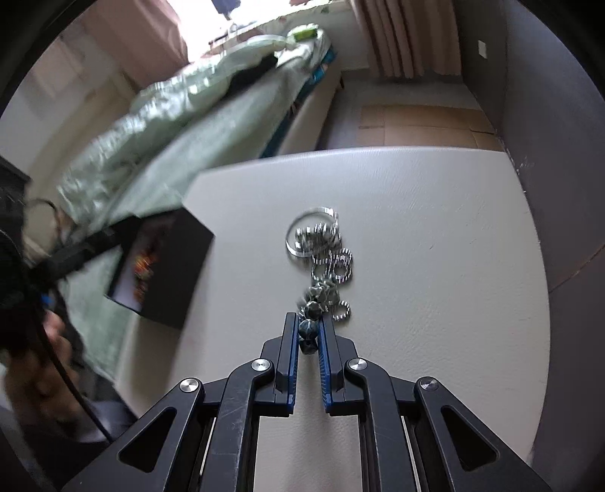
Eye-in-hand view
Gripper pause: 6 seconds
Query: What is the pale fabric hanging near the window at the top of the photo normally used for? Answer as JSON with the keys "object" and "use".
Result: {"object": "curtain", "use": "covering a window to block light and give privacy"}
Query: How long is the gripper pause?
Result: The gripper pause is 6 seconds.
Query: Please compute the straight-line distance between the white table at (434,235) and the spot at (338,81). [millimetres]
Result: Looks like 1416 mm.
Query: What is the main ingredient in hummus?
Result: Chickpeas
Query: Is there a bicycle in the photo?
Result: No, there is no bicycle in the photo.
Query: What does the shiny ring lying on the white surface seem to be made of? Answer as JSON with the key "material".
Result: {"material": "metal"}
